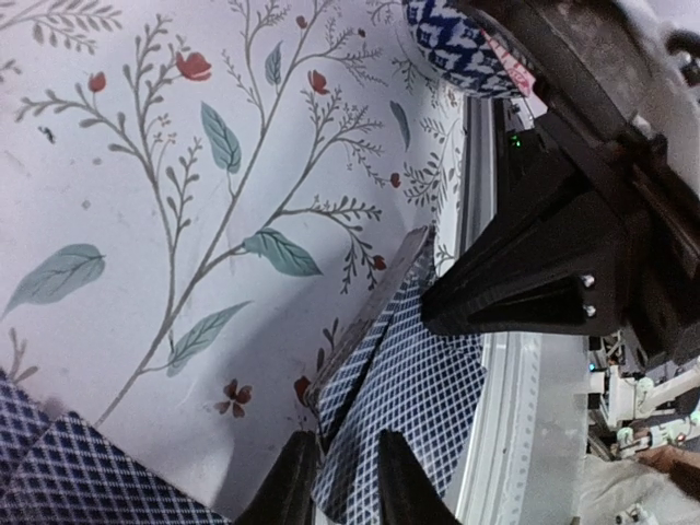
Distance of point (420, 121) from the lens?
approx. 200 mm

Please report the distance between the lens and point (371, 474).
approx. 108 mm

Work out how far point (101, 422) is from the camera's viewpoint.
approx. 66 mm

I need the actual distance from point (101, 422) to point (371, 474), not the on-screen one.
approx. 83 mm

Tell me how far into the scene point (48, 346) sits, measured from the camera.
approx. 61 mm

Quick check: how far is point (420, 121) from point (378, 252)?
approx. 94 mm

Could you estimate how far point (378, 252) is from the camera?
approx. 150 mm

